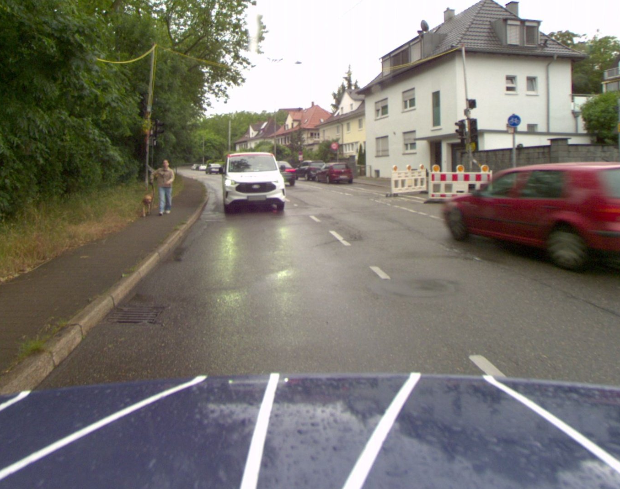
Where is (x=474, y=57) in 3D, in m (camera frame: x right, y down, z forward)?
(9.41, -10.75, 23.31)

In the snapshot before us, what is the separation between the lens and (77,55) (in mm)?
4980

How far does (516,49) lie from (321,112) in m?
50.8

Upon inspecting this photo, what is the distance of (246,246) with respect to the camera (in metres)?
8.34

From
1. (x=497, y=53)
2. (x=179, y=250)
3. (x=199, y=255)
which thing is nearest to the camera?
(x=199, y=255)

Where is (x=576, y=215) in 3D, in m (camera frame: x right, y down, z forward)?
(3.38, -0.41, 5.68)

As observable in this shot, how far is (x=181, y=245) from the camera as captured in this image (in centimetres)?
856

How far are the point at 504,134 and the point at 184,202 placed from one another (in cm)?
1576

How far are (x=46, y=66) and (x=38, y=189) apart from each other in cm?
559

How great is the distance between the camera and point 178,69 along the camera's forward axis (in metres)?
16.9

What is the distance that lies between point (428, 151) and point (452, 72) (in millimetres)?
5171

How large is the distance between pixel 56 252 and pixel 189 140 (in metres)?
20.3

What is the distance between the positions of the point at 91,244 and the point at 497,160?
16.1 metres

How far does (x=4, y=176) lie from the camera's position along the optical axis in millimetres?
6803

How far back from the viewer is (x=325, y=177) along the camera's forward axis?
2933cm

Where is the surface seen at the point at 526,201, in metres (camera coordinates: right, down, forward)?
(3.18, -0.68, 6.48)

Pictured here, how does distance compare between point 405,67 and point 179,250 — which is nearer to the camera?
point 179,250

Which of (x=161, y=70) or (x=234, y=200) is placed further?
(x=161, y=70)

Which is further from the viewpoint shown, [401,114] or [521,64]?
[401,114]

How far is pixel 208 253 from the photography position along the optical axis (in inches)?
308

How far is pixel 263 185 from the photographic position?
41.3 feet

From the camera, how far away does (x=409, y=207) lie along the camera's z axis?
1471 cm

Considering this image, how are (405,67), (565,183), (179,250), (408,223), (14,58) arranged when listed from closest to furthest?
(14,58) < (565,183) < (179,250) < (408,223) < (405,67)
